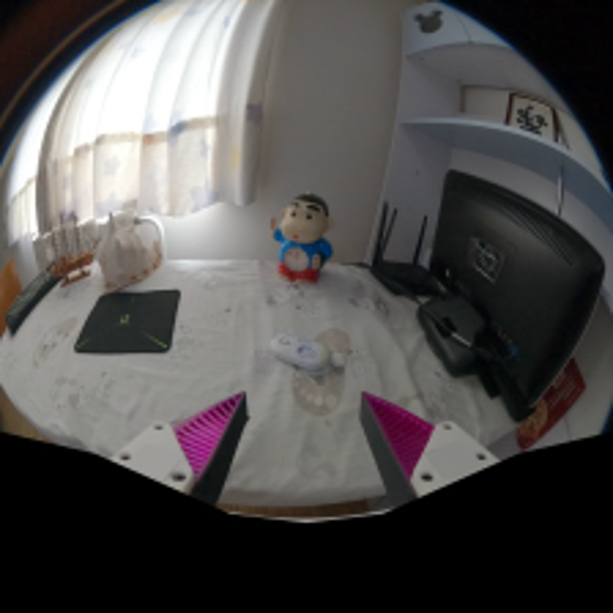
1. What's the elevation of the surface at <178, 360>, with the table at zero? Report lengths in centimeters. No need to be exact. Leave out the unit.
0
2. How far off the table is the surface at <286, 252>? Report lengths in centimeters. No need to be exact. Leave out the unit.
8
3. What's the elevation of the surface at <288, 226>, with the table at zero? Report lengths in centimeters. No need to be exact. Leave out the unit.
15
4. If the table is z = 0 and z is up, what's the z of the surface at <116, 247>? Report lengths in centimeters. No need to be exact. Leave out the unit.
12
